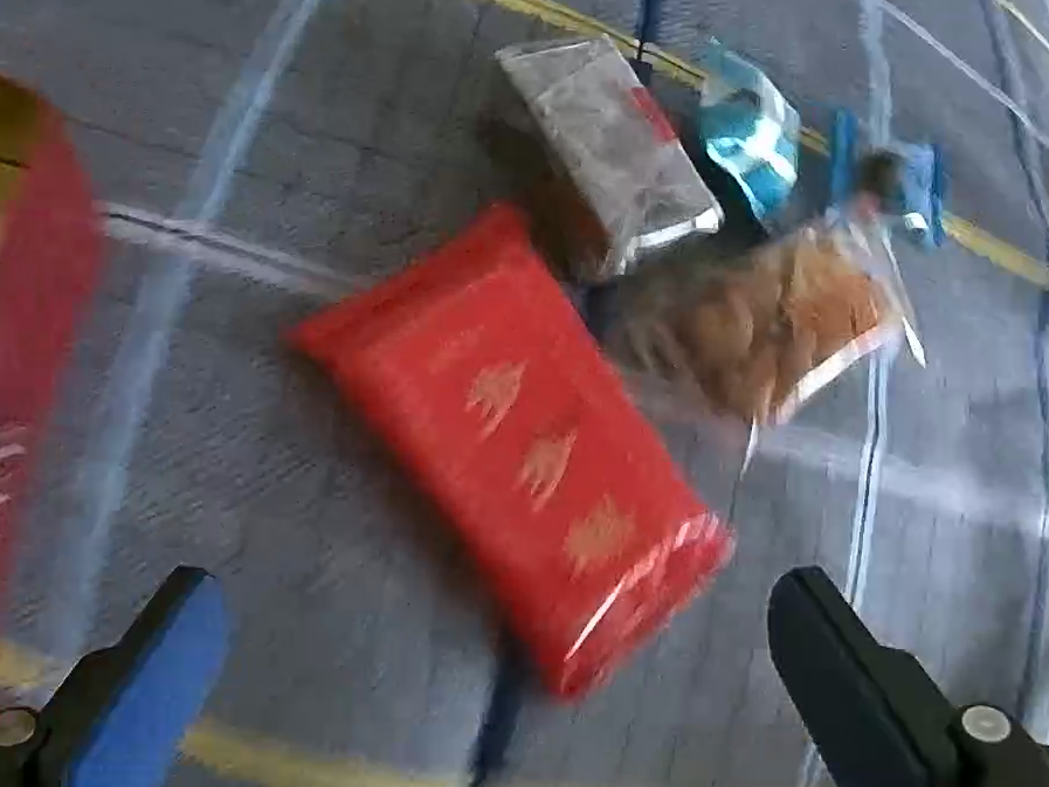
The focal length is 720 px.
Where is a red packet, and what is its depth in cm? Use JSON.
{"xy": [515, 435], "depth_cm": 15.8}
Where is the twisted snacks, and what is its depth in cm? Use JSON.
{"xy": [759, 312], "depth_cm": 17.9}
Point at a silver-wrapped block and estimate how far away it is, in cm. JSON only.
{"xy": [607, 157], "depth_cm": 16.6}
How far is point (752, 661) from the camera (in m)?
0.179
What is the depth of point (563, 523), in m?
0.157
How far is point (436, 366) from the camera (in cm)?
15.7
